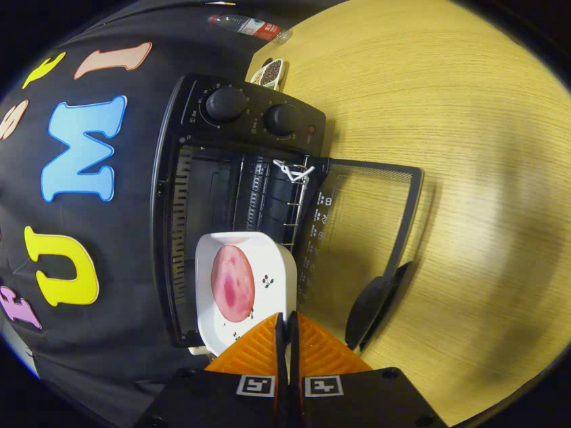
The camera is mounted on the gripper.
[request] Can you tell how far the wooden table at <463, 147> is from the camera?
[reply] Approx. 13.8 cm.
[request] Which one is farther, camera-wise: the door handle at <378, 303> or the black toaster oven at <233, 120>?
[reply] The black toaster oven.
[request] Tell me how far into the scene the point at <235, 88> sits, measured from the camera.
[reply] Approx. 16.7 cm.
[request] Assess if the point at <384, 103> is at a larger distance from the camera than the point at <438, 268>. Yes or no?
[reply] Yes.
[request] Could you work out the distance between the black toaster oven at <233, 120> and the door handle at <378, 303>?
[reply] Approx. 22.7 cm.
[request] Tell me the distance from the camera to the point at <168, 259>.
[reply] Approx. 18.9 cm.
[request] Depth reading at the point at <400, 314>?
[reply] Approx. 17.0 cm.
